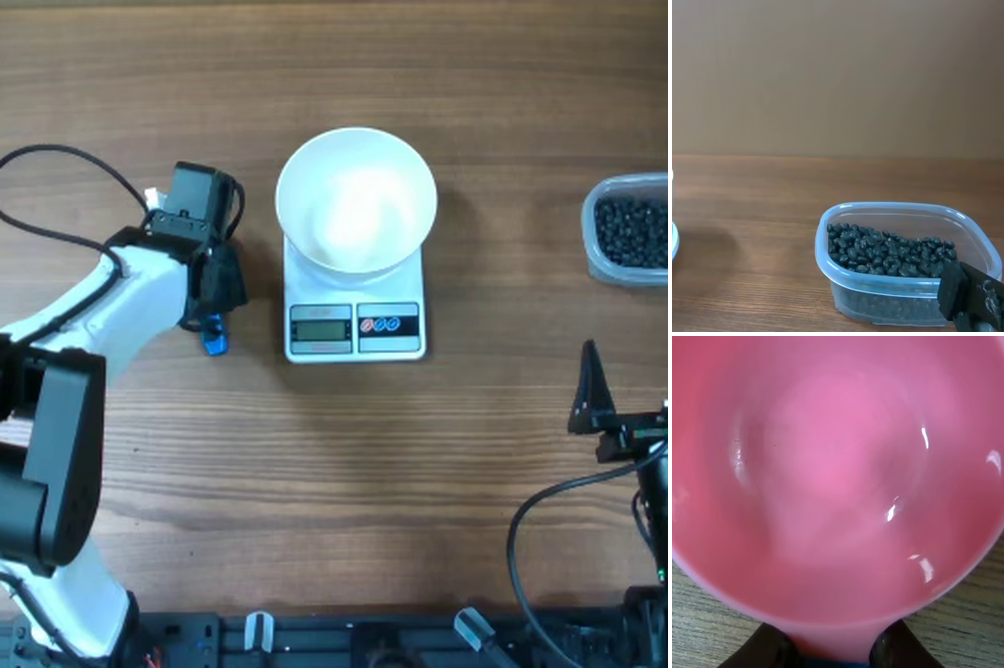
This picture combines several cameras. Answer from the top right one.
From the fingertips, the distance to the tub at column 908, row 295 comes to 18cm.
